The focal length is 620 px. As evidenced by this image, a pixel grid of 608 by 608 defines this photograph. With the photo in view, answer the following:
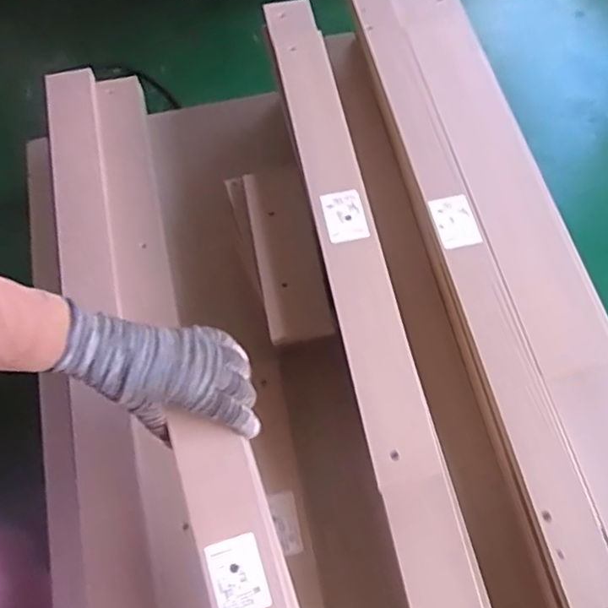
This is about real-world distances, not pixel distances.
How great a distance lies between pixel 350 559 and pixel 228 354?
37.7cm

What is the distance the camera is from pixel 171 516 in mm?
629

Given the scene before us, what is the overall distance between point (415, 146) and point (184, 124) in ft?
1.192

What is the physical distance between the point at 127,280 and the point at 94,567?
1.778 feet

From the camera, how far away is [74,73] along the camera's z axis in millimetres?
902

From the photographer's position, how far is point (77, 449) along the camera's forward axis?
24.01 inches

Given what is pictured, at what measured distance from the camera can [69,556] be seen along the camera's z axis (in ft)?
1.991

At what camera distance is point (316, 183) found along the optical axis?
0.678m

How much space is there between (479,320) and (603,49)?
64.38 inches

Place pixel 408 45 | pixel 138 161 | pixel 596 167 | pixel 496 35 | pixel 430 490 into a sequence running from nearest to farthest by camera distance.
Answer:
pixel 430 490 < pixel 408 45 < pixel 138 161 < pixel 596 167 < pixel 496 35

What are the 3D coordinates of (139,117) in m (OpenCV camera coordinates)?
(-0.234, -0.268, 0.951)

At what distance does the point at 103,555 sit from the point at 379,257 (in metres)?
0.398

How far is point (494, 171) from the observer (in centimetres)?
74.7

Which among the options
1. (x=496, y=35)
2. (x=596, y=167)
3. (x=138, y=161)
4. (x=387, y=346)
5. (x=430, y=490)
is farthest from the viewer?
(x=496, y=35)

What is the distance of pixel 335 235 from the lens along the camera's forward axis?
637 millimetres

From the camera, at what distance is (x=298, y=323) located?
0.656 metres

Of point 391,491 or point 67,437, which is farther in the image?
point 67,437

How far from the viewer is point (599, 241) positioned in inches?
60.68

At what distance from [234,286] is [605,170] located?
119.5 centimetres

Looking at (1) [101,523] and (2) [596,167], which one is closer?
(1) [101,523]

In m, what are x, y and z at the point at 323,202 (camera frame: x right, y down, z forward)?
(0.023, -0.105, 0.656)

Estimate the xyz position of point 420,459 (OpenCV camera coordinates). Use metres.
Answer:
(0.104, 0.139, 0.529)

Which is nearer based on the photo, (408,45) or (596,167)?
(408,45)
